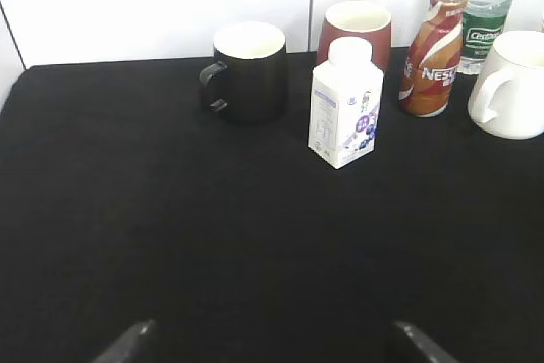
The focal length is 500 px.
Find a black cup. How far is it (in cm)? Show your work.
Position in the image: (243, 87)
Opposite edges: (243, 22), (243, 122)
Span in pixels = 122 - 22 = 100 px
Real span ~ 11.3 cm
Depth = focal length * real span / span in pixels = 500 * 11.3 / 100 = 56.5 cm
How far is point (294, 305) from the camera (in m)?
0.402
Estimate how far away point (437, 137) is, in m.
0.552
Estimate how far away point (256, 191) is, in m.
0.494
